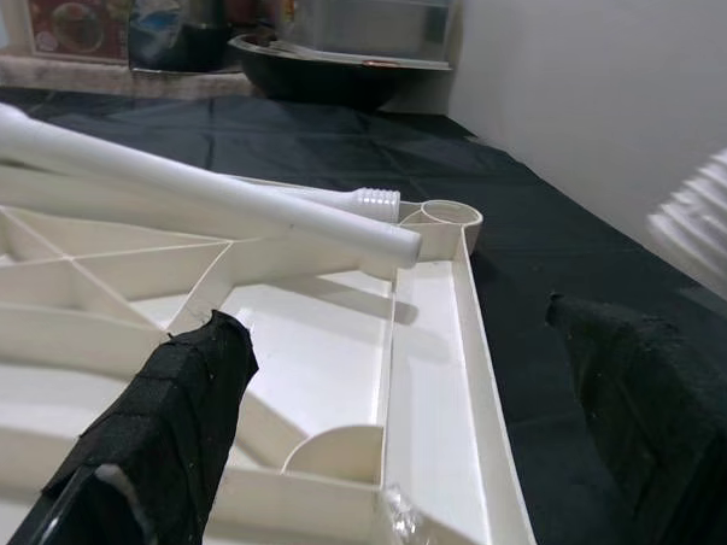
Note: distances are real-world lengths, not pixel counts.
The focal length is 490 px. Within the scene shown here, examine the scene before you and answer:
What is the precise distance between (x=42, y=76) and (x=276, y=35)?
471mm

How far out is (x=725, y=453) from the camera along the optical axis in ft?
0.191

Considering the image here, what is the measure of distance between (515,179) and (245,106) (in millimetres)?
457

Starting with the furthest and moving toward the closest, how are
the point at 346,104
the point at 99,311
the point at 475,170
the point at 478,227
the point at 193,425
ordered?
the point at 346,104 > the point at 475,170 > the point at 478,227 > the point at 99,311 > the point at 193,425

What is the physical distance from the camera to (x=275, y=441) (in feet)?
0.655

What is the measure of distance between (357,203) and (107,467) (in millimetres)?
326

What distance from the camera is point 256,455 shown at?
7.80 inches

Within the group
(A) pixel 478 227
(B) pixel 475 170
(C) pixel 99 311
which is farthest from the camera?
(B) pixel 475 170

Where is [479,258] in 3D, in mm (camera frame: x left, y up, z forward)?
(-95, 11, 402)

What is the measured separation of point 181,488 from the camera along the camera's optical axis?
72 mm

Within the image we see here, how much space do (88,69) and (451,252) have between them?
3.186ft

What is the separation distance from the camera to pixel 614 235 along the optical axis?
49.1 cm

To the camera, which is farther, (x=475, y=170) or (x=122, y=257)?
(x=475, y=170)

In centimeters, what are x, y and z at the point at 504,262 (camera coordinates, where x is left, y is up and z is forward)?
(-11.6, 0.8, 40.1)

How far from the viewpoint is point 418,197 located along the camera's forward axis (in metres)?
0.516

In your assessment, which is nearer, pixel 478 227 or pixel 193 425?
pixel 193 425

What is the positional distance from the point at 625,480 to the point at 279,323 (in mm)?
221

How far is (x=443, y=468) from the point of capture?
0.201m

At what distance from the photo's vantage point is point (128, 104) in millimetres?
740

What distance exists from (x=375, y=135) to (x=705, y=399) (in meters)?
0.712

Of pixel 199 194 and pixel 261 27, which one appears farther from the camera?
pixel 261 27

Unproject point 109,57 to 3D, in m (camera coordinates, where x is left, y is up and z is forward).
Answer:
(0.530, 0.448, 1.021)

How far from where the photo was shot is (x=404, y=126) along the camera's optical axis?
813 millimetres
